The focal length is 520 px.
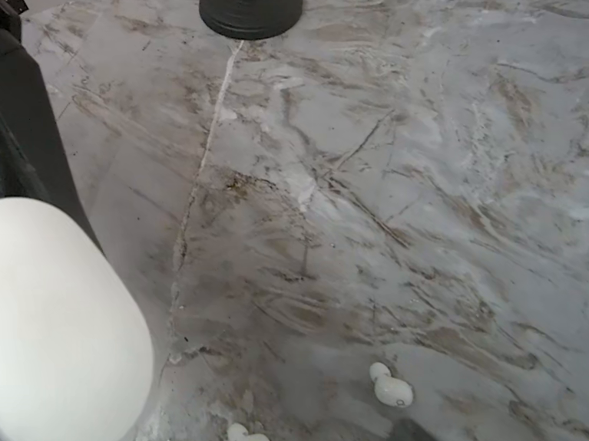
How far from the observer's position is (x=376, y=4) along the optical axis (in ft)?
2.005

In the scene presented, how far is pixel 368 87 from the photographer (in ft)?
1.760

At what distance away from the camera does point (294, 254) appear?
0.426 m

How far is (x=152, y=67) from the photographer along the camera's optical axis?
520 millimetres

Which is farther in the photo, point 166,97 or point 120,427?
point 166,97

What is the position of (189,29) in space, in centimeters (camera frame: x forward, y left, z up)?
(55.9, 11.5, 20.1)

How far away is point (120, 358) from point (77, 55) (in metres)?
0.492

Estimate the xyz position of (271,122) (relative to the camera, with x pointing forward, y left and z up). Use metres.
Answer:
(0.497, 0.023, 0.087)

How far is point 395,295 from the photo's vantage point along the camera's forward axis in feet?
1.385

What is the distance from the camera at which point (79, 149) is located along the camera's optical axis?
450mm

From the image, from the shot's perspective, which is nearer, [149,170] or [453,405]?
[453,405]

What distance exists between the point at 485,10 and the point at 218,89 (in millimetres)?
301

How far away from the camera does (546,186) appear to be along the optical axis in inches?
19.53

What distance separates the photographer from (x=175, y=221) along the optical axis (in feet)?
1.393

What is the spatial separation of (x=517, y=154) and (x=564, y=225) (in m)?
0.066

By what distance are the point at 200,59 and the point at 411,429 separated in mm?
485

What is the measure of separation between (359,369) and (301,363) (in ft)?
0.121

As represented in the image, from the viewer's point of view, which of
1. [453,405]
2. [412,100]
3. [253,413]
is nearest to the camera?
[253,413]

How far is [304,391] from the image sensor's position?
373mm

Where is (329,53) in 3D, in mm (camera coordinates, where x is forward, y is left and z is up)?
(559, -33, 164)

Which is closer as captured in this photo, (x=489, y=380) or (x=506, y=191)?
(x=489, y=380)

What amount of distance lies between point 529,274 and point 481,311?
4.9cm

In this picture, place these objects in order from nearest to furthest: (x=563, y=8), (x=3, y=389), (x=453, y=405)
(x=3, y=389) < (x=453, y=405) < (x=563, y=8)
